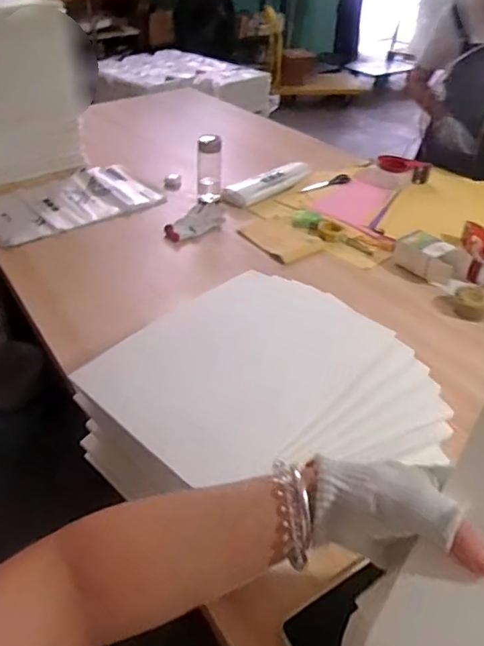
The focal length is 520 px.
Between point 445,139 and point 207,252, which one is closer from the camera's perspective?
point 207,252

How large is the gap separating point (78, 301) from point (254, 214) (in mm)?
536

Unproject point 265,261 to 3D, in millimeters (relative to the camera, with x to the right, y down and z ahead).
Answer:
(52, -153, 1242)

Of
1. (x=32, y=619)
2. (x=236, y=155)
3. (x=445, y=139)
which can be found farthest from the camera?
(x=236, y=155)

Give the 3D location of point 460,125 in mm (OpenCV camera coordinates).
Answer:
(706, -651, 1713)

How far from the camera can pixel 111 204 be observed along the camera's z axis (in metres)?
1.40

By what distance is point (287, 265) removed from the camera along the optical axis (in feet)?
4.04

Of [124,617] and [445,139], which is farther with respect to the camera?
[445,139]

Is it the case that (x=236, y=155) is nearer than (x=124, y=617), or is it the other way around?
(x=124, y=617)

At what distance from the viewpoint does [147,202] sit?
1.42 meters

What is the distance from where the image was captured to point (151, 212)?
4.522 feet

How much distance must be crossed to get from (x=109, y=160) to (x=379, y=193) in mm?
939

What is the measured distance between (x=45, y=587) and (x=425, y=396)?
0.55 metres

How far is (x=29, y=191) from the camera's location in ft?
4.61

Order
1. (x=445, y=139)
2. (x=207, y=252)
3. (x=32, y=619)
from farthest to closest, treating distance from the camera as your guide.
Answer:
(x=445, y=139) > (x=207, y=252) > (x=32, y=619)

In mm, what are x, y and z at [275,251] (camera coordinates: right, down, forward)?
(77, -178, 1266)

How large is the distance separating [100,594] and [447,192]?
136.9cm

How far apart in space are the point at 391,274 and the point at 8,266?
0.84 m

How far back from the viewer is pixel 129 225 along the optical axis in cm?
132.2

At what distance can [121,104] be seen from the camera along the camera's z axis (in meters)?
1.73

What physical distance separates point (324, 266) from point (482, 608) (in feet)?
3.00

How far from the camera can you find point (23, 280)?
3.540 feet

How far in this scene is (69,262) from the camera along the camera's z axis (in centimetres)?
115.9
